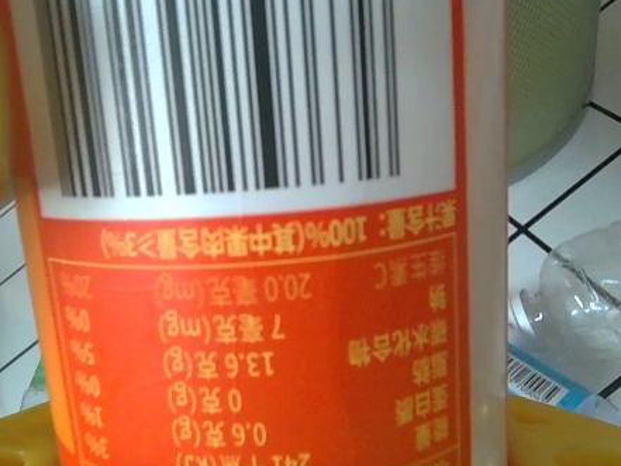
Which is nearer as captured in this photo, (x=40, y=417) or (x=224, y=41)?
(x=224, y=41)

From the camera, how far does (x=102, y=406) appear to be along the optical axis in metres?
0.052

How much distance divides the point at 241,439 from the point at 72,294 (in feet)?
0.067

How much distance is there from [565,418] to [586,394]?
7.57 inches

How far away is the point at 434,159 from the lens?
0.050 meters

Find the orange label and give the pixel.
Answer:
(254, 225)

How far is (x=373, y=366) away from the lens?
0.049m

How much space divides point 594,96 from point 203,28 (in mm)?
410

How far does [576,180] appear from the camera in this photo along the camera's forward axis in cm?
36.2

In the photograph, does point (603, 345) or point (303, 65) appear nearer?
point (303, 65)

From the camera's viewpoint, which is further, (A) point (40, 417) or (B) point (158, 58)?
(A) point (40, 417)

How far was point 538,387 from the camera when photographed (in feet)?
0.811

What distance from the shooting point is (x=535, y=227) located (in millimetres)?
356

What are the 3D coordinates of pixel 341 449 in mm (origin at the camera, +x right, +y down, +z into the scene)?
(3, 19, 49)

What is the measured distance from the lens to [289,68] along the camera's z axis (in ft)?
0.143

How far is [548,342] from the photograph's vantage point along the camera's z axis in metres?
0.318

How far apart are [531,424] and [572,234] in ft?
0.982

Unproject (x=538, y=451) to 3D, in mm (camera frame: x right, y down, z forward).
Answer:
(28, 27, 70)
